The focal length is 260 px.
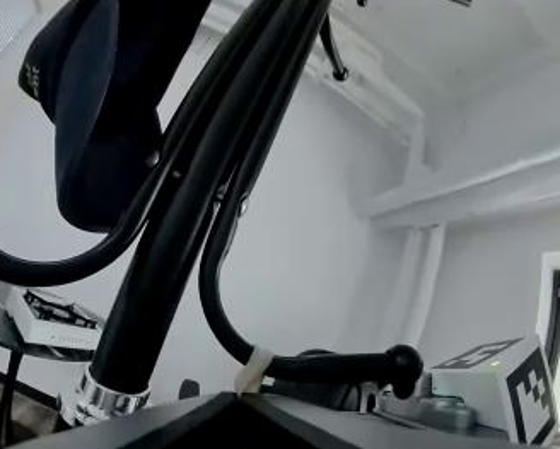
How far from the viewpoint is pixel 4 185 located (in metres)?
1.064

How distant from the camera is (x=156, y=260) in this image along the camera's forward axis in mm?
109

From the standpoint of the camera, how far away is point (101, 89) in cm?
9.2

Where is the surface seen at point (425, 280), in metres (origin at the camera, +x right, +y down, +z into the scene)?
(0.931, 0.328, 1.541)

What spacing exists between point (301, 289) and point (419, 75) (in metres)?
1.937

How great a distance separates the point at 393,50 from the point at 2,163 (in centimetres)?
284.5

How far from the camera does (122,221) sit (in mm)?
102

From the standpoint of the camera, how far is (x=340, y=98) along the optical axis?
222.0cm

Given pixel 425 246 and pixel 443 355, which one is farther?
pixel 425 246

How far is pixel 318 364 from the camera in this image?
112 millimetres

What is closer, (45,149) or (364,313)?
(45,149)

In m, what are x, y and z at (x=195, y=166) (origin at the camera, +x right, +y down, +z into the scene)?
(-0.042, -0.030, 0.126)

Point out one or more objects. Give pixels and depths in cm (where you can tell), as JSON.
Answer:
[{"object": "dark cap", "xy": [108, 91]}, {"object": "thick black shaft", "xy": [140, 304], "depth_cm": 10.2}]

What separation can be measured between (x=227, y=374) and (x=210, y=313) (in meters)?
1.581

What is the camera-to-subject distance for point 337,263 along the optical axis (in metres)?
1.869

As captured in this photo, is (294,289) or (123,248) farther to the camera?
(294,289)

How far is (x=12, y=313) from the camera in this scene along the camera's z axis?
0.528 meters

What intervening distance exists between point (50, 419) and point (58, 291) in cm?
78.0
